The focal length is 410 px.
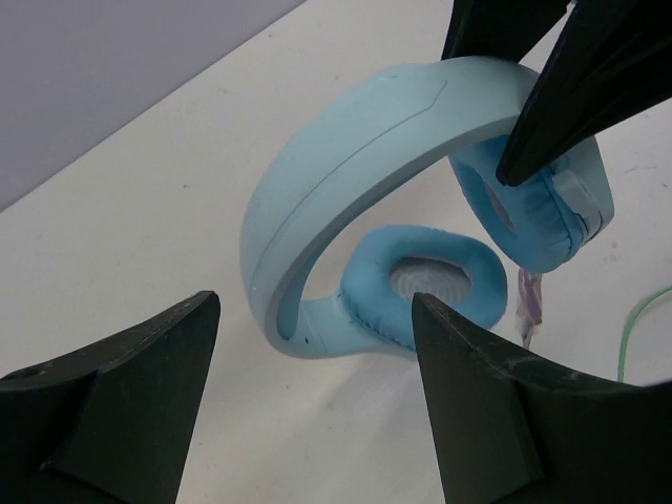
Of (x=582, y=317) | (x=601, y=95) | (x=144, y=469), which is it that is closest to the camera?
(x=144, y=469)

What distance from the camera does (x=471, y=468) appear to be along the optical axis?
8.5 cm

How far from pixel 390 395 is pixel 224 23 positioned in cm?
58.1

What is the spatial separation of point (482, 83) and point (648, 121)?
0.465 meters

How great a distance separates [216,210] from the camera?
1.594ft

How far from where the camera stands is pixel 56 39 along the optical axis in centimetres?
49.4

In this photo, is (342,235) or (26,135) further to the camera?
(26,135)

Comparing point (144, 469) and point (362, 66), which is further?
point (362, 66)

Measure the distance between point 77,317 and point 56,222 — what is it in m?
0.136

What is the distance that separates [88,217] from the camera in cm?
49.7

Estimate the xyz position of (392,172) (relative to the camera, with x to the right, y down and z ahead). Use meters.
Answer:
(0.022, -0.029, 0.144)

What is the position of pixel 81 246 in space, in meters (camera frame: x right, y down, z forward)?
(-0.290, -0.012, 0.480)

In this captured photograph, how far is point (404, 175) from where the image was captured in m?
0.147

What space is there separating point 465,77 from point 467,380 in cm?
12.6

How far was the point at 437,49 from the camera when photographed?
22.45 inches

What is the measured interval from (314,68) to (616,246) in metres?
0.433

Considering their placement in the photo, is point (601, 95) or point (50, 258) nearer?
point (601, 95)

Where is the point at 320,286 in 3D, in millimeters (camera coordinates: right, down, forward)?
(-8, 32, 434)

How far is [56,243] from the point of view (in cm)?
48.5

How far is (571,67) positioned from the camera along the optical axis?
0.465 feet

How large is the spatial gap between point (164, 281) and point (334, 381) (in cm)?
21.6

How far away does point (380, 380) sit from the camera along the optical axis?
388 mm

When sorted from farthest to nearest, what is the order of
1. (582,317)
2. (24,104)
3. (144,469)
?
(24,104)
(582,317)
(144,469)
